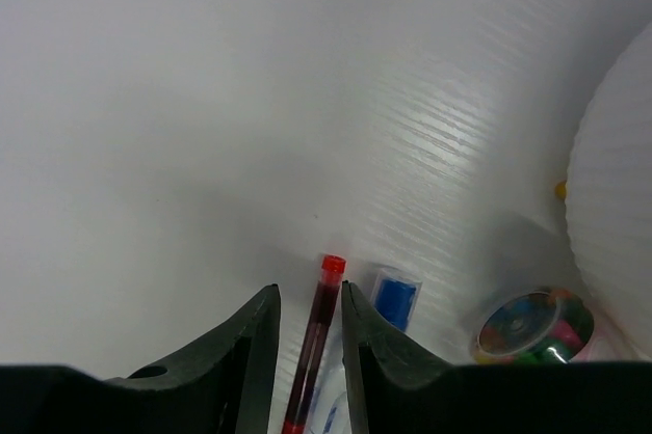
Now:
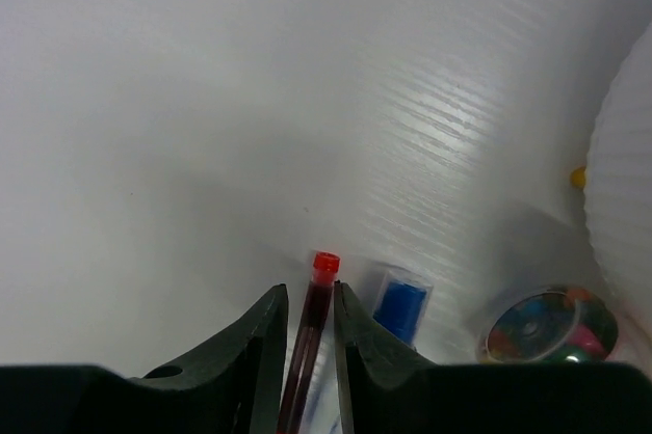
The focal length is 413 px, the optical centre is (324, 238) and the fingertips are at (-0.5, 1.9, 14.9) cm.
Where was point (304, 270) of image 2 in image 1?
[313, 271]
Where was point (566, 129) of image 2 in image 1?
[550, 146]
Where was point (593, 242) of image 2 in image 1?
[573, 248]
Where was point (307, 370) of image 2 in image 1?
[314, 363]
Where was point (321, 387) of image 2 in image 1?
[324, 379]
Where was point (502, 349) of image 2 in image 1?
[492, 343]
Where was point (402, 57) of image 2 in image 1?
[404, 81]
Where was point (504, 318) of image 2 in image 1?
[495, 316]
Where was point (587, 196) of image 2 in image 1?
[567, 206]
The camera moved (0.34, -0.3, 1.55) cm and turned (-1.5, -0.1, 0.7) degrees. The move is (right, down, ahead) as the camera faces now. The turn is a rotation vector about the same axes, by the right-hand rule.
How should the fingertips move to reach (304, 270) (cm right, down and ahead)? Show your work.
Match in image 1: (313, 271)
Lens distortion: small
With the camera's turn undone = (313, 271) rotated by (1.5, 0.1, -0.7) degrees = (314, 260)
Disparity in x = 314 - 304 = 10 px
Pixels from centre = 314 - 324 = -10 px
Depth = (focal length · move right - pixels from centre · move ahead) / disparity = (413 · 0.34 - (-10) · 1.55) / 10 = (140.42 - (-15.5)) / 10 = 155.92 / 10 = 15.6 cm
Right of the camera = (x - centre x) · depth / focal length = (304 - 324) · 15.6 / 413 = -0.8 cm
Down from the camera = (y - centre y) · depth / focal length = (270 - 238) · 15.6 / 413 = 1.2 cm
From the fingertips = (right, down, depth) - fingertips = (-0.8, 1.2, 15.6) - (-0.5, 1.9, 14.9) = (-0.3, -0.7, 0.7) cm
Between the fingers? maybe
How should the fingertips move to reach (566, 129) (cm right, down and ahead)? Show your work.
Match in image 1: (550, 146)
Lens distortion: small
With the camera's turn undone = (550, 146) rotated by (1.5, 0.1, -0.7) degrees = (551, 132)
Disparity in x = 551 - 566 = -15 px
Pixels from centre = 551 - 324 = 227 px
Depth = (focal length · move right - pixels from centre · move ahead) / disparity = (413 · 0.34 - 227 · 1.55) / (-15) = (140.42 - 351.85) / (-15) = -211.43 / (-15) = 14.1 cm
Right of the camera ≈ 8.4 cm
Down from the camera ≈ -3.8 cm
From the fingertips = (right, down, depth) - fingertips = (8.4, -3.8, 14.1) - (-0.5, 1.9, 14.9) = (8.9, -5.7, -0.8) cm
Between the fingers? no
